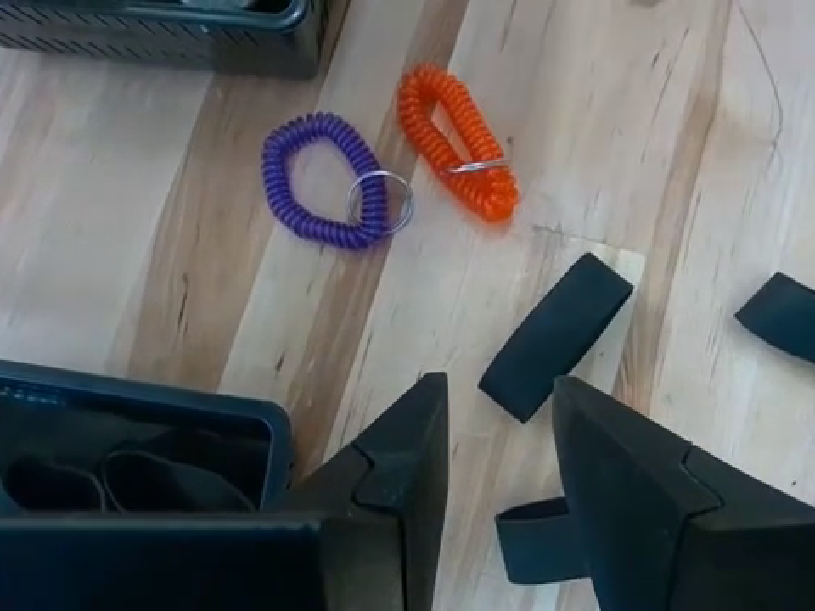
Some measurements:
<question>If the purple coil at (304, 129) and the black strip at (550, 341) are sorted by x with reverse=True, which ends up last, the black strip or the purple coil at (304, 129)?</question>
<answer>The purple coil</answer>
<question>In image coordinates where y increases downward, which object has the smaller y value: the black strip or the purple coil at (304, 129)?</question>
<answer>The purple coil</answer>
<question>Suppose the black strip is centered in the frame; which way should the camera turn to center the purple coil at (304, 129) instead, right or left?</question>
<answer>Left</answer>
